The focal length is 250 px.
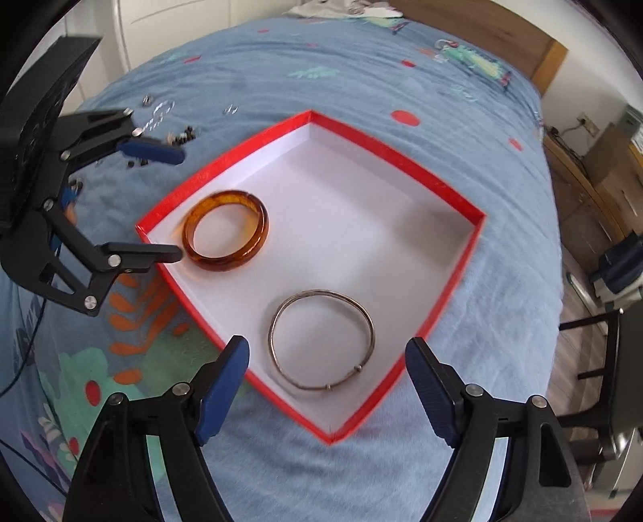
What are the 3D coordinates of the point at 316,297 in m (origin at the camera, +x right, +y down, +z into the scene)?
(-0.007, 0.016, 0.173)

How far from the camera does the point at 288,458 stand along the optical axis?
0.400 ft

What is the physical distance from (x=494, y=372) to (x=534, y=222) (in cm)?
24.1

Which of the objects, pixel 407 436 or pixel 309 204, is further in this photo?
pixel 309 204

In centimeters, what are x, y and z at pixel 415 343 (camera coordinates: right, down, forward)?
(3.8, 3.0, 9.9)

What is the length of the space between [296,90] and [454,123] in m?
0.270

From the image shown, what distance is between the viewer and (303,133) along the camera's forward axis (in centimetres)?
23.8

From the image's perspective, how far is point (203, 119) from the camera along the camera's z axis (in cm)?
25.2

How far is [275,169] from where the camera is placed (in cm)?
22.7

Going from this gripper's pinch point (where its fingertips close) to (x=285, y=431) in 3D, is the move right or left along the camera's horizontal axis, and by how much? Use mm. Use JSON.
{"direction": "left", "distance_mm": 27}

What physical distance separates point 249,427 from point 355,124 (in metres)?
0.329

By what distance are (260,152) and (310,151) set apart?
5.6 centimetres

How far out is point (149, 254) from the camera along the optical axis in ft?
0.399

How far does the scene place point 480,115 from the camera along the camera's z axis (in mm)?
389

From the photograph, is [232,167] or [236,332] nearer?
[236,332]

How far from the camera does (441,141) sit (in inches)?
11.18

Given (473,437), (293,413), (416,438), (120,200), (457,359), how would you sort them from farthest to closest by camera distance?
(120,200) → (457,359) → (416,438) → (293,413) → (473,437)

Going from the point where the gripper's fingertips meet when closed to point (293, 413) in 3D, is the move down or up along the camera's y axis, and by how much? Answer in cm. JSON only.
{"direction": "down", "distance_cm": 3.4}

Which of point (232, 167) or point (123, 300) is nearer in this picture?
point (123, 300)

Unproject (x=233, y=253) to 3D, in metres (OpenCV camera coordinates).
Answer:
(-0.069, -0.015, 0.173)

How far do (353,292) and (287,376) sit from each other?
7.5cm

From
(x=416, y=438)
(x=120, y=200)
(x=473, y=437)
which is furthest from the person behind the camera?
(x=120, y=200)

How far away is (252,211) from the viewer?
0.663 ft

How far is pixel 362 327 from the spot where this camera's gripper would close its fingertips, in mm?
44

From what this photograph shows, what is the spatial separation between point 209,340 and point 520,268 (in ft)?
0.985

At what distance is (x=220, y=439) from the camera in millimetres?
122

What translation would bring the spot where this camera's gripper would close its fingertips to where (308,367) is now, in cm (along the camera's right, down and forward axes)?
(-1.3, 2.4, 2.3)
